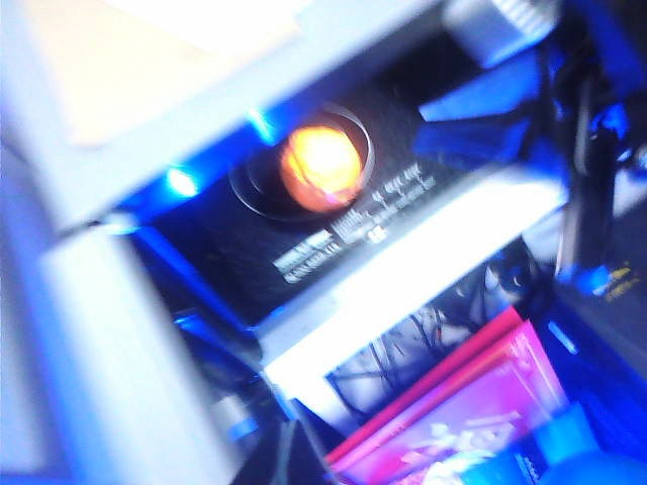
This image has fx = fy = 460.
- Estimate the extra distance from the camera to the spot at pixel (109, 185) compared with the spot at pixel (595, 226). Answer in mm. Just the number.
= 57
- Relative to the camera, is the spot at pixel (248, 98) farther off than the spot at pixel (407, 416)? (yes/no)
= no
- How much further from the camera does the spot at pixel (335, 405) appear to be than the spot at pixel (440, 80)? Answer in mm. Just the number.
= 217
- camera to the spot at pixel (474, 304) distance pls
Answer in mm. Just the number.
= 852
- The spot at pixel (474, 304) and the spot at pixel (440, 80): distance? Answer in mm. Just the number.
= 492
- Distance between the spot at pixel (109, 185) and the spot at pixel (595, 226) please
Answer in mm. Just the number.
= 227
